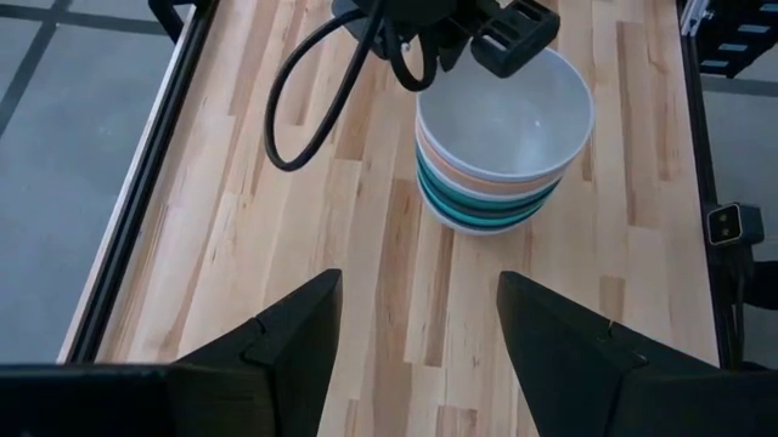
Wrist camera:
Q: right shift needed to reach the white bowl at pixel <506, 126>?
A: yes
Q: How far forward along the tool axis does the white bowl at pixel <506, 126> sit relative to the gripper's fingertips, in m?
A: 0.289
